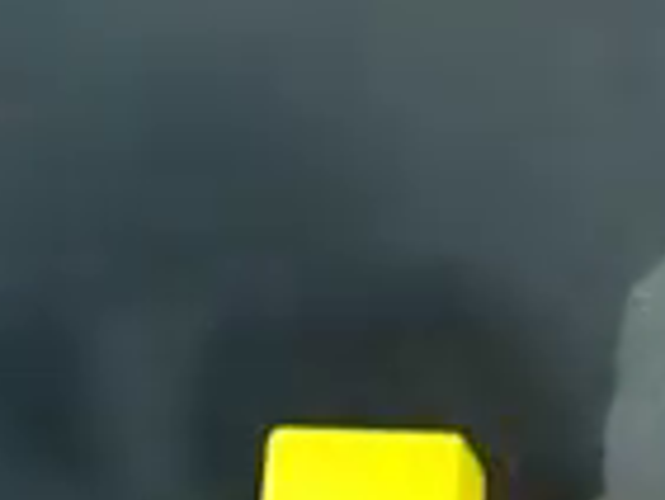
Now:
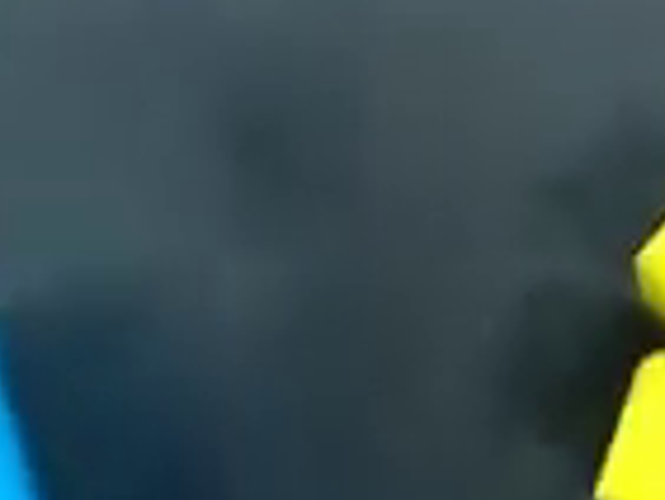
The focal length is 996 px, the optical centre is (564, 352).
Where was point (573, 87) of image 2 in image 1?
[260, 421]
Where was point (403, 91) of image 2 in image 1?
[60, 407]
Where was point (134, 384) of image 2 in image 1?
out of view
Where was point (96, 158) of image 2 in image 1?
out of view
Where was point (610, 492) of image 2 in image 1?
out of view
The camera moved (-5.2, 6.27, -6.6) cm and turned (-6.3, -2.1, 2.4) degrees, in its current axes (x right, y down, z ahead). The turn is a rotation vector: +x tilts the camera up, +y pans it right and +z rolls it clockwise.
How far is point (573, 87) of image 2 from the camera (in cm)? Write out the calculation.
Same point in image 1: (260, 421)
Lens distortion: too large to triangulate
Depth: about 24.7 cm
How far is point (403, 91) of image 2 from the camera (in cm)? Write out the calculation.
Same point in image 1: (60, 407)
Lens distortion: too large to triangulate
Depth: about 25.1 cm
